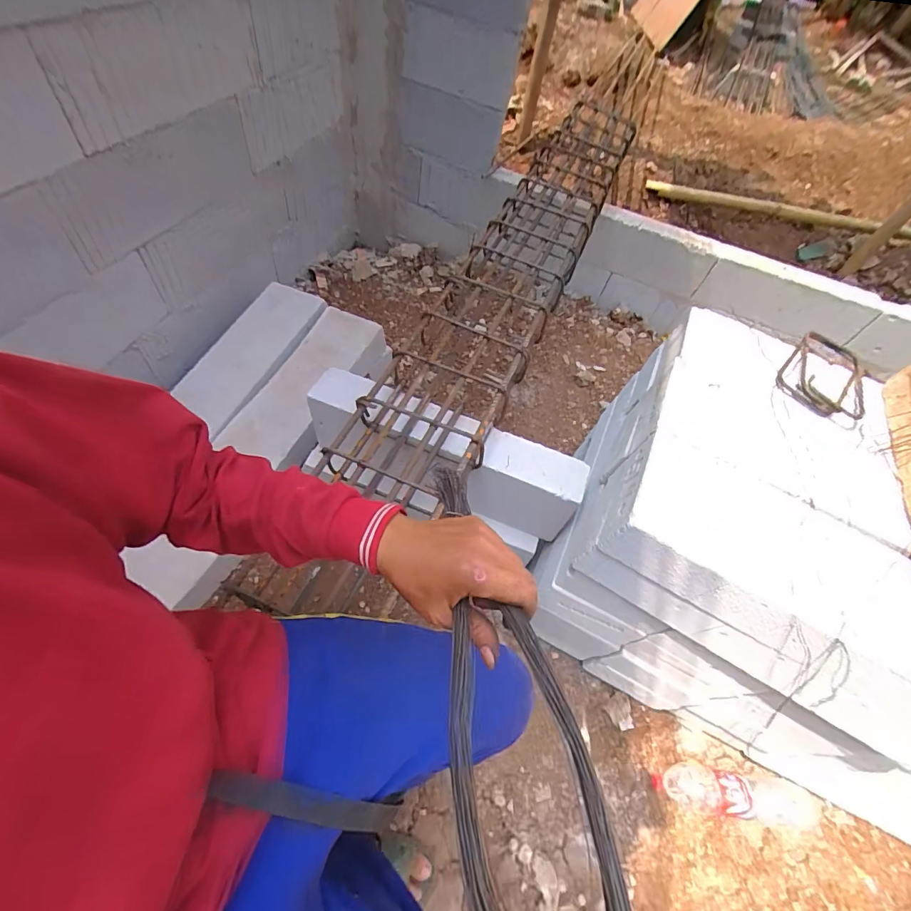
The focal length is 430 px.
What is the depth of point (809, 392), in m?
0.774
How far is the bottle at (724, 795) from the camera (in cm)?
93.5
